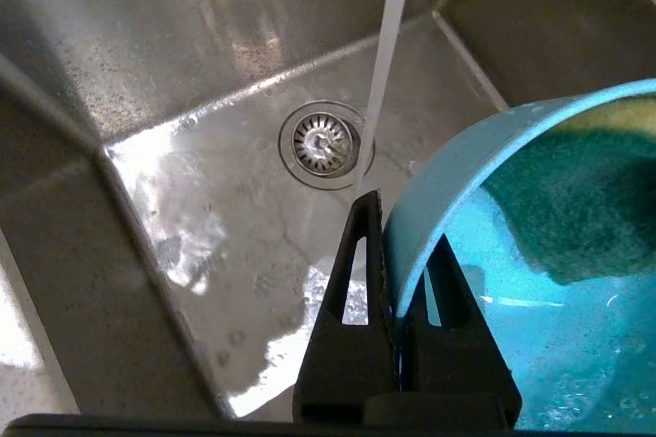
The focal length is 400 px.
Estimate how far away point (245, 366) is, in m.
0.383
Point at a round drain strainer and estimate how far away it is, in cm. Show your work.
Pixel: (321, 138)
Edges: (296, 156), (350, 133)
Span in pixels = √((350 - 296)² + (156 - 133)²) = 59 px
True span ≈ 7.1 cm
Depth = focal length · true span / span in pixels = 400 · 7.1 / 59 = 48.1 cm
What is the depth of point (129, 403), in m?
0.247
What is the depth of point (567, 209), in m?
0.141
